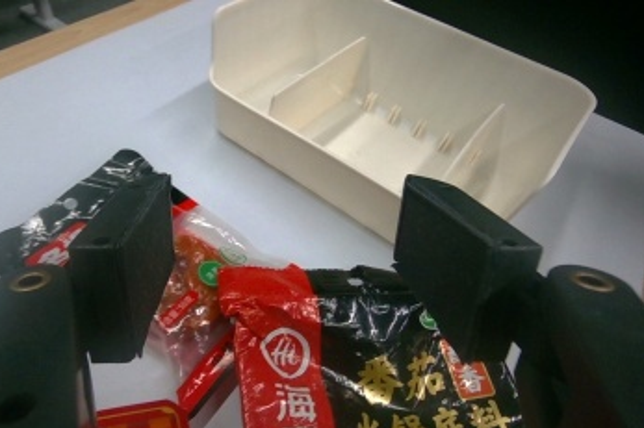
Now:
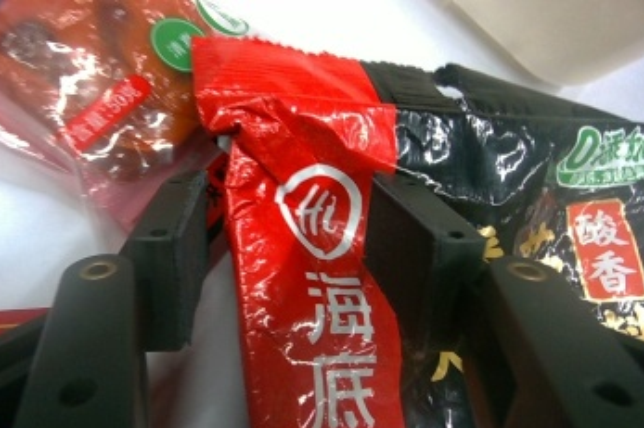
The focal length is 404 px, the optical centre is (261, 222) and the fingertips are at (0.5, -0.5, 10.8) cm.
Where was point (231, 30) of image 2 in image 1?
[236, 262]
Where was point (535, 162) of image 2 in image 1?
[405, 316]
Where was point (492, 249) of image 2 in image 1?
[387, 369]
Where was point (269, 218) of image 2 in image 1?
[256, 357]
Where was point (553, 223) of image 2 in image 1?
[431, 351]
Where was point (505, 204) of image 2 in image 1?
[388, 340]
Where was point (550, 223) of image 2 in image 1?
[428, 351]
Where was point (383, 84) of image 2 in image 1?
[316, 282]
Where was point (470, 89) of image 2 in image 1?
[368, 279]
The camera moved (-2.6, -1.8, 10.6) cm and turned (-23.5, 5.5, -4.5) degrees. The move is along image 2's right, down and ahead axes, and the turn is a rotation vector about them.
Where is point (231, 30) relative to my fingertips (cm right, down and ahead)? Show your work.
Same point in image 1: (236, 262)
Lens distortion: small
With the camera's turn undone = (236, 262) rotated by (23.5, -5.5, 4.5) degrees = (198, 88)
Disparity in y = 88 - 30 = 58 px
Pixels from centre = 88 - 222 = -134 px
Depth = (focal length * move down - pixels from centre * move ahead) / disparity = (404 * (-1.8) - (-134) * 10.6) / 58 = (-727.2 - (-1420.4)) / 58 = 693.2 / 58 = 12.0 cm
Right of the camera = (x - centre x) * depth / focal length = (231 - 261) * 12.0 / 404 = -0.9 cm
Down from the camera = (y - centre y) * depth / focal length = (30 - 222) * 12.0 / 404 = -5.7 cm
From the fingertips = (right, down, depth) - fingertips = (-0.9, -5.7, 12.0) - (0.5, -0.5, 10.8) = (-1.4, -5.2, 1.2) cm
Between the fingers? no
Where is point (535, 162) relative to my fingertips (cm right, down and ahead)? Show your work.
Same point in image 1: (405, 316)
Lens distortion: small
With the camera's turn undone = (405, 316) rotated by (23.5, -5.5, 4.5) degrees = (359, 157)
Disparity in x = 359 - 535 = -176 px
Pixels from centre = 359 - 261 = 98 px
Depth = (focal length * move right - pixels from centre * move ahead) / disparity = (404 * (-2.6) - 98 * 10.6) / (-176) = (-1050.4 - 1038.8) / (-176) = -2089.2 / (-176) = 11.9 cm
Right of the camera = (x - centre x) * depth / focal length = (535 - 261) * 11.9 / 404 = 8.1 cm
Down from the camera = (y - centre y) * depth / focal length = (162 - 222) * 11.9 / 404 = -1.8 cm
From the fingertips = (right, down, depth) - fingertips = (8.1, -1.8, 11.9) - (0.5, -0.5, 10.8) = (7.6, -1.3, 1.1) cm
Between the fingers? no
